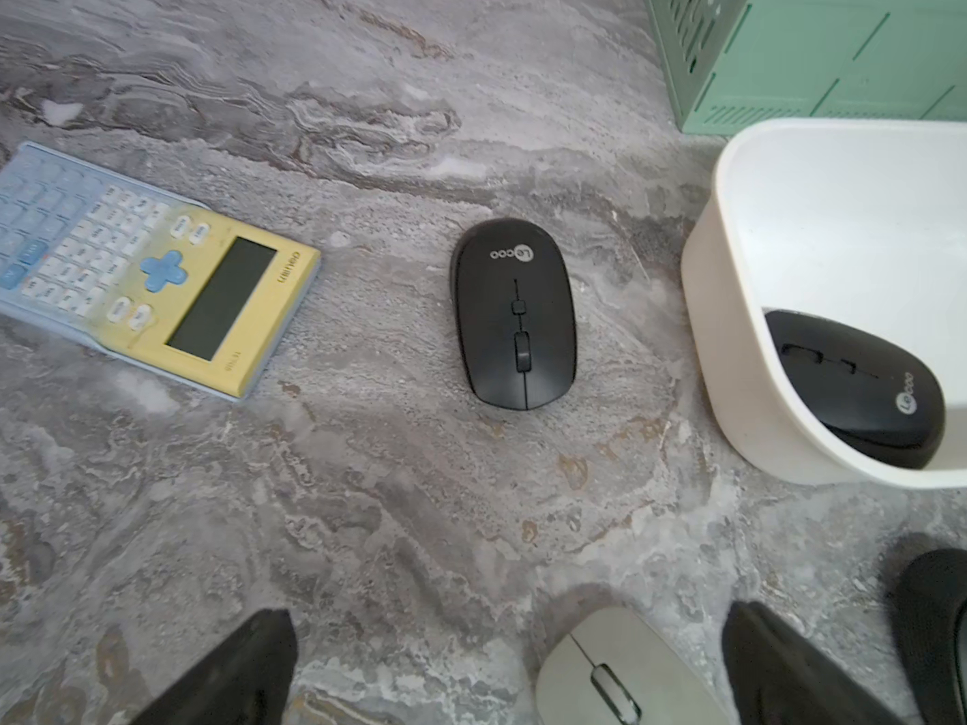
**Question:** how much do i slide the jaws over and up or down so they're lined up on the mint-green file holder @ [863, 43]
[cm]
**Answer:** right 19.7 cm, then up 12.0 cm

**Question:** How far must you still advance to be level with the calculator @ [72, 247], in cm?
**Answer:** approx. 15.0 cm

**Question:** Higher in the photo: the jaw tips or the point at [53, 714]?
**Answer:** the jaw tips

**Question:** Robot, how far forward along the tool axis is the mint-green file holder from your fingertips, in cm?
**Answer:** approx. 23.9 cm

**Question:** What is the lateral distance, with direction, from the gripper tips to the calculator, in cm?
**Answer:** left 20.2 cm

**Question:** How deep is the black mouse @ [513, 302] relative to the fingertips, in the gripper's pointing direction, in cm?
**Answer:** approx. 13.7 cm

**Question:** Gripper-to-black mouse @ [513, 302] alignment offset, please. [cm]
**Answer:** right 0.2 cm, then up 1.5 cm

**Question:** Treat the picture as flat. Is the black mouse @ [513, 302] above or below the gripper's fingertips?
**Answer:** above

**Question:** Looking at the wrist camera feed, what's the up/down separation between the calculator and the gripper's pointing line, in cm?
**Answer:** up 3.6 cm

